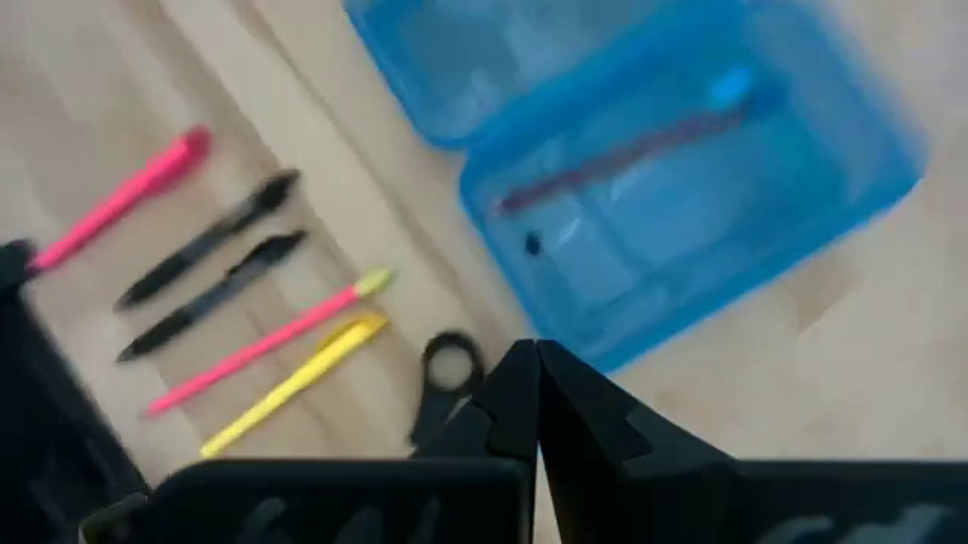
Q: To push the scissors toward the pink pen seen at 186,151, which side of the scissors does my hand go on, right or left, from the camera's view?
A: right
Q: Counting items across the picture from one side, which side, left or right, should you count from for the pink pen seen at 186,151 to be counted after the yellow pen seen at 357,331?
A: right
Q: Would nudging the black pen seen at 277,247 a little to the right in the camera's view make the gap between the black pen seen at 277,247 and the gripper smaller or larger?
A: smaller
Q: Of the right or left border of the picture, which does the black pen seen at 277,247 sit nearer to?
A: left
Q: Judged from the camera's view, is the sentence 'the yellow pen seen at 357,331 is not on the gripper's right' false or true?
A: true
